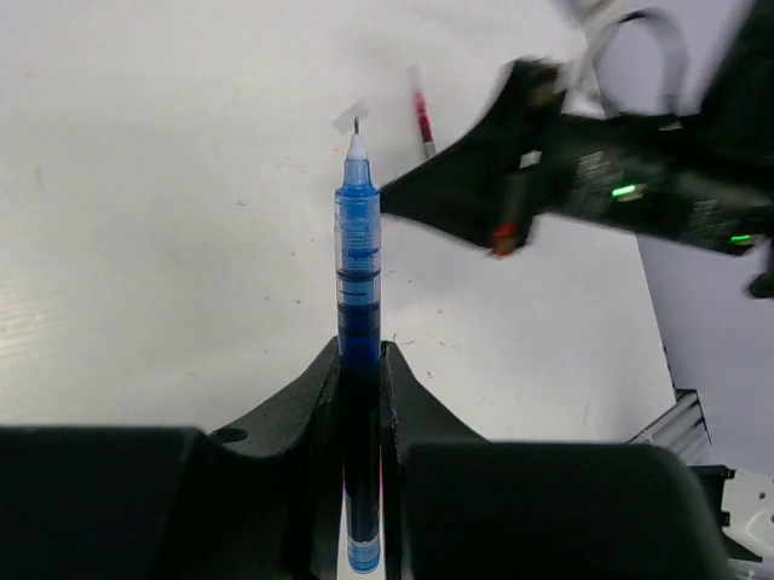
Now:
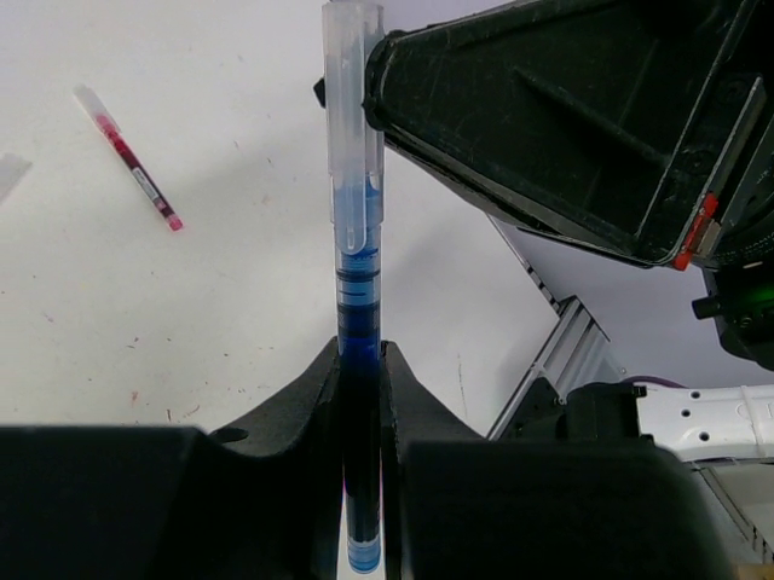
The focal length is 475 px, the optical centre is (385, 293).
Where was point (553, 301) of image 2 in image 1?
[673, 385]
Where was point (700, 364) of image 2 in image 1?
out of view
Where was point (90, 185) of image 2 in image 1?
[395, 142]
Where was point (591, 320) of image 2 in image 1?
[701, 419]
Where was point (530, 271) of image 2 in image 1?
[664, 349]
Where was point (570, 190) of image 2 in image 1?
moved
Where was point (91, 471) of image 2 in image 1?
on the gripper
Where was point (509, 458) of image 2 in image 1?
on the gripper
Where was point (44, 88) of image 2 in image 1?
[389, 58]
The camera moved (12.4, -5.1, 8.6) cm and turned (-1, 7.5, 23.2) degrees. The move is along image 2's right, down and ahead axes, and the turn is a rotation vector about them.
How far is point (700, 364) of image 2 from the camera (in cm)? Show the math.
In image 1: out of view, so can't triangulate
Depth ≈ 67.3 cm
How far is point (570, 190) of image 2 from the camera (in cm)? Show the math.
In image 1: it moved, so can't triangulate
Depth ≈ 11.4 cm
